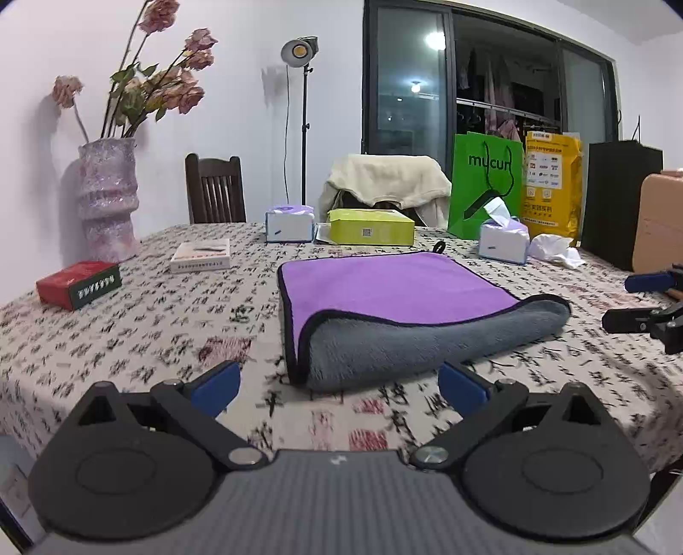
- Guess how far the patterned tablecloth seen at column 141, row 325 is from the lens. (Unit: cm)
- about 29.4 centimeters
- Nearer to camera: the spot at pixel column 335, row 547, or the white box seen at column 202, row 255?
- the spot at pixel column 335, row 547
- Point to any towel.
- column 397, row 295
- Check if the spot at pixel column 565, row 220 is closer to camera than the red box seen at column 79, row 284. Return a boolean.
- false
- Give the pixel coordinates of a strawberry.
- I can't find the strawberry in this picture.
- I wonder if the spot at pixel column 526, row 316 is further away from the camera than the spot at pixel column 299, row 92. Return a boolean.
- false
